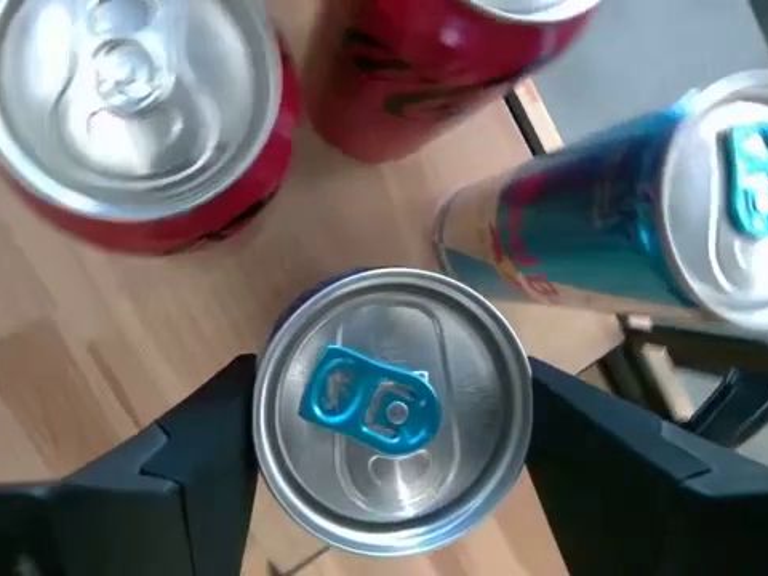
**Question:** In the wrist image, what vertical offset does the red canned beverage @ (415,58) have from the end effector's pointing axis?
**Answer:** Just 6.4 centimeters up.

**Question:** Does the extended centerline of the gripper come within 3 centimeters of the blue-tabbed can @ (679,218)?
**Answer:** nope

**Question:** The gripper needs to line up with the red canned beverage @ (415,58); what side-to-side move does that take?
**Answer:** From here, 0.5 centimeters to the right.

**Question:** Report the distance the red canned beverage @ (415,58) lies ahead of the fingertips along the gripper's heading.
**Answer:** Roughly 3.8 centimeters.

